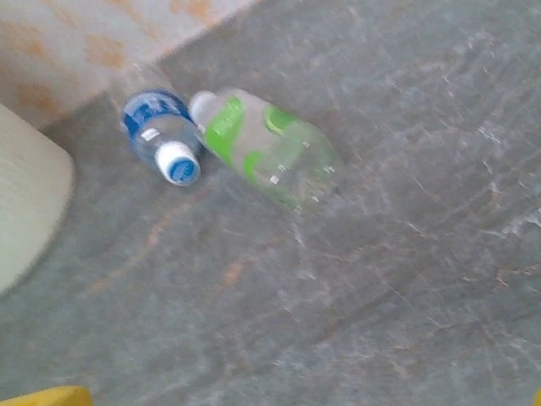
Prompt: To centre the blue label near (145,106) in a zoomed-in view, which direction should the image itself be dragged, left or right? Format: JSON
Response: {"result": "right"}

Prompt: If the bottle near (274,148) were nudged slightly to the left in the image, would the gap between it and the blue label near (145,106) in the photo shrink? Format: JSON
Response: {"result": "yes"}

